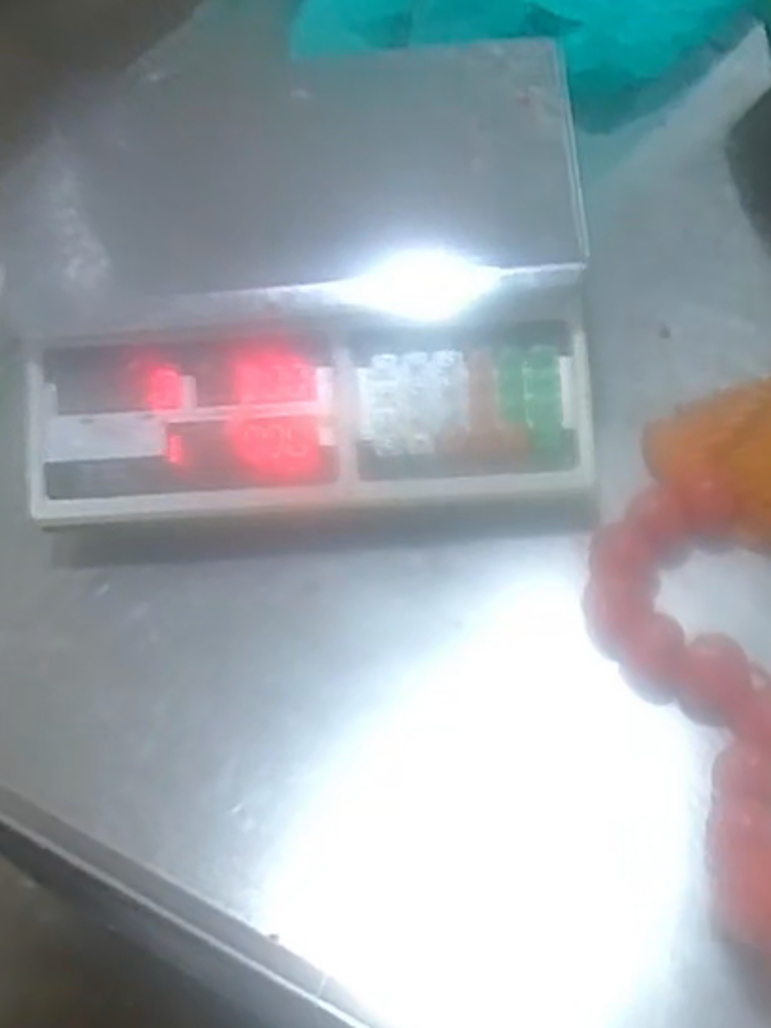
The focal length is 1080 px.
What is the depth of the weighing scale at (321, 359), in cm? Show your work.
Opposite edges: (26, 359), (587, 356)
Real size ≈ 35.0 cm
Apparent size = sqrt((587 - 26)^2 + (359 - 356)^2) = 561 px
Distance = focal length * real size / apparent size = 1080 * 35.0 / 561 = 67.4 cm
